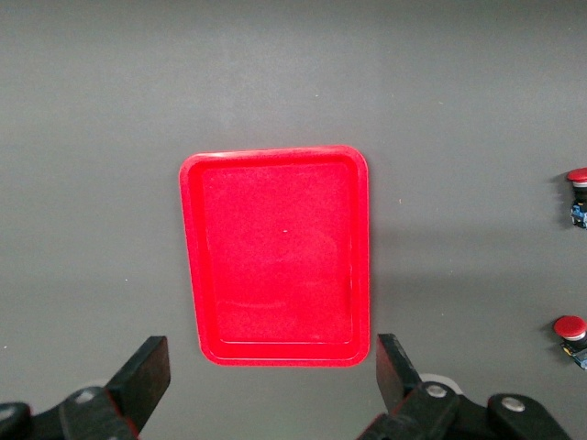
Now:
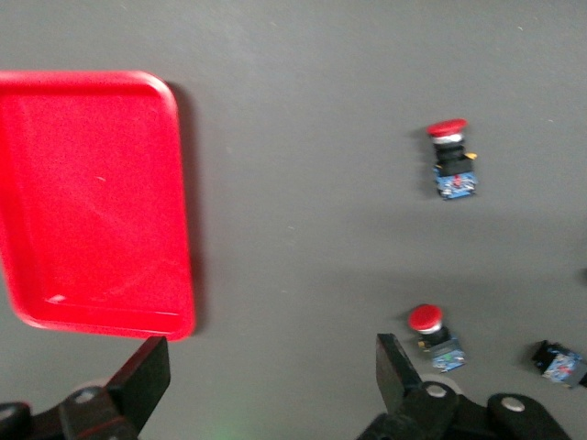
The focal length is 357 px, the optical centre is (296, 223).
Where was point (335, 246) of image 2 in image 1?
[488, 272]
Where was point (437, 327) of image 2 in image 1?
[583, 335]
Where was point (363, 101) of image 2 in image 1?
[512, 157]
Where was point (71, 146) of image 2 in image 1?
[261, 206]
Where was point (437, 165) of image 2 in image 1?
[579, 203]
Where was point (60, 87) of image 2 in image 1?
[262, 160]
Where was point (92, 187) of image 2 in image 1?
[276, 239]
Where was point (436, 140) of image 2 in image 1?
[576, 185]
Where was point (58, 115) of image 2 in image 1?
[252, 181]
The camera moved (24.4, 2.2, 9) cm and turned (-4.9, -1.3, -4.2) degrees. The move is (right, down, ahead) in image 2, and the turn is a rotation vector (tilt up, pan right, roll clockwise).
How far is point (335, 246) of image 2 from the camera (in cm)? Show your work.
In image 1: (488, 272)
Lens distortion: small
With the camera's turn undone = (488, 272) rotated by (4.9, 1.3, 4.2) degrees = (494, 256)
Disparity in x = 494 - 335 = 159 px
Pixels from centre = 494 - 296 = 198 px
Depth = (focal length * move right - pixels from centre * move ahead) / disparity = (357 * 24.4 - 198 * 9) / 159 = (8710.8 - 1782) / 159 = 6928.8 / 159 = 43.6 cm
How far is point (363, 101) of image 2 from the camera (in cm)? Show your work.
In image 1: (512, 157)
Lens distortion: small
With the camera's turn undone = (512, 157) rotated by (4.9, 1.3, 4.2) degrees = (533, 141)
Disparity in x = 533 - 363 = 170 px
Pixels from centre = 533 - 296 = 237 px
Depth = (focal length * move right - pixels from centre * move ahead) / disparity = (357 * 24.4 - 237 * 9) / 170 = (8710.8 - 2133) / 170 = 6577.8 / 170 = 38.7 cm
